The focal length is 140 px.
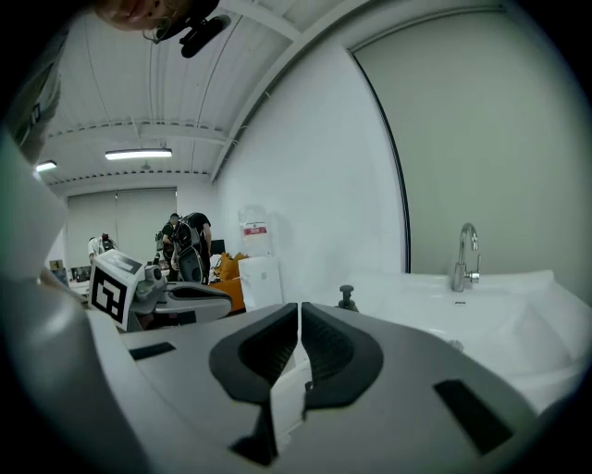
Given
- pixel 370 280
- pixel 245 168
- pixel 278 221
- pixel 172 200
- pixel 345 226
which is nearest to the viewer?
pixel 370 280

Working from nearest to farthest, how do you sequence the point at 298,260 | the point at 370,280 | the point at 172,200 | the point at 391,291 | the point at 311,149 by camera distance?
the point at 391,291 < the point at 370,280 < the point at 311,149 < the point at 298,260 < the point at 172,200

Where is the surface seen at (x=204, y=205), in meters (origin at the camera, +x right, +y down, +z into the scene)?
(-2.433, -0.779, 3.211)

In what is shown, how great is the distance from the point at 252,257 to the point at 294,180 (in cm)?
75.1

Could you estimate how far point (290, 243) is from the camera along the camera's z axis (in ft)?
3.75

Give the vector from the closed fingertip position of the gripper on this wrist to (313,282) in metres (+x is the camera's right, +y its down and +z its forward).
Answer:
(0.116, 0.291, 0.886)

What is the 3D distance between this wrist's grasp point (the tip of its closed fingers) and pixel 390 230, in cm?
65.0

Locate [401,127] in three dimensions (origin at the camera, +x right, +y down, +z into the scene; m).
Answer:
(0.578, -0.606, 0.553)

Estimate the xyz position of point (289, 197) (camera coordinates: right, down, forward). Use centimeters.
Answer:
(-6.7, -30.8, 110.1)

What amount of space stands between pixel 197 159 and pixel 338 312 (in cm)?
367.8

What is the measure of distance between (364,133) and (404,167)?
27.7 centimetres

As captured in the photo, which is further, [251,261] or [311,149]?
[251,261]

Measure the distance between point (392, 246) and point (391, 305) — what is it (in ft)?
0.87

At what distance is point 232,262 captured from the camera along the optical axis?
2020 millimetres

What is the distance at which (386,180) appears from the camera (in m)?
0.57

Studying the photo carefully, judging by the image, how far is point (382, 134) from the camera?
0.54 m

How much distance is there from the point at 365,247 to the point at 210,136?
2616mm

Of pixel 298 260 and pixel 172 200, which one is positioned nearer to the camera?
pixel 298 260

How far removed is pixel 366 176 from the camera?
0.64 m

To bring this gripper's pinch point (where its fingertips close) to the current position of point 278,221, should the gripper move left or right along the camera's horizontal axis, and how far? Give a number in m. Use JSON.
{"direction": "left", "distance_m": 0.167}

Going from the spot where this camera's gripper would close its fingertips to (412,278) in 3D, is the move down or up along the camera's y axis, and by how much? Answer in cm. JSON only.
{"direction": "down", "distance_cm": 13.3}

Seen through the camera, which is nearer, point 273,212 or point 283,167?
point 283,167

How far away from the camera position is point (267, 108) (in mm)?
1247

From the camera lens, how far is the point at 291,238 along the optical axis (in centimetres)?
112.7

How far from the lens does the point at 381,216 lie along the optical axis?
1.994 feet

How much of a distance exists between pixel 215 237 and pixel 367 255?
3.66 meters

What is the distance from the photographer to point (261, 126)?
136.9 centimetres
